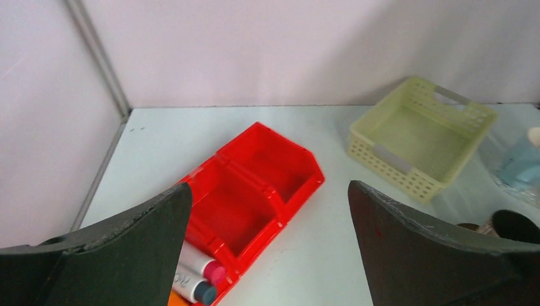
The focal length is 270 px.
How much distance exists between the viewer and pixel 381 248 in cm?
10.4

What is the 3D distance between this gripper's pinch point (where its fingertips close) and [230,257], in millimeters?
298

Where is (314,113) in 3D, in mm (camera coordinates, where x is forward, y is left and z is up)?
(723, -111, 104)

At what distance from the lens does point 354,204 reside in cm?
13.8

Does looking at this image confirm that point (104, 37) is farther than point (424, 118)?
No

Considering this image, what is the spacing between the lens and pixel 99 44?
59.9 cm

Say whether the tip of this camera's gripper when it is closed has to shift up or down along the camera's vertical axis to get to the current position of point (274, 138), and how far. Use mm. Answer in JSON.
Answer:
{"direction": "up", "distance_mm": 49}

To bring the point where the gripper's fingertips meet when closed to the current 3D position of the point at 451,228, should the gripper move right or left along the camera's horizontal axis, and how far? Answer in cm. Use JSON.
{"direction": "right", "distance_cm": 5.6}

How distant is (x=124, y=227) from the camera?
85 mm

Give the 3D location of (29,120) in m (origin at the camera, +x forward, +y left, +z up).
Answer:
(0.446, 0.399, 0.055)

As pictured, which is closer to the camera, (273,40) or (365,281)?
(365,281)

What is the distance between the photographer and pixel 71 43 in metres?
0.545

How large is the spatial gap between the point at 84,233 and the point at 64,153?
1.842 ft

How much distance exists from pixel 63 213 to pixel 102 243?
1.884 ft

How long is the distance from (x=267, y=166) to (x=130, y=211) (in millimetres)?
499

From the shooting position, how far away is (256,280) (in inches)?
17.42

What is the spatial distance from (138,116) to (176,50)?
203mm

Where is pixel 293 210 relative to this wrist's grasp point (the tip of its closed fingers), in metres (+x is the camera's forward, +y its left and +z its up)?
(0.342, -0.040, -0.082)

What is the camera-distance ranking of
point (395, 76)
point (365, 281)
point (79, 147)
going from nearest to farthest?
point (365, 281) → point (79, 147) → point (395, 76)

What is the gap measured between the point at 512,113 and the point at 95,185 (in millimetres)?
1061

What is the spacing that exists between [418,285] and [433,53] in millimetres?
737

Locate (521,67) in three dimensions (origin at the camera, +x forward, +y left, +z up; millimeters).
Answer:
(705, -648, 223)

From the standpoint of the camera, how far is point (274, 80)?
69.5 cm

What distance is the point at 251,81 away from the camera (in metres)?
0.694

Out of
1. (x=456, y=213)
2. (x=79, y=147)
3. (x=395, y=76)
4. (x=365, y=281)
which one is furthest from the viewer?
(x=395, y=76)

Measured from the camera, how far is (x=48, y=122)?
1.596 feet
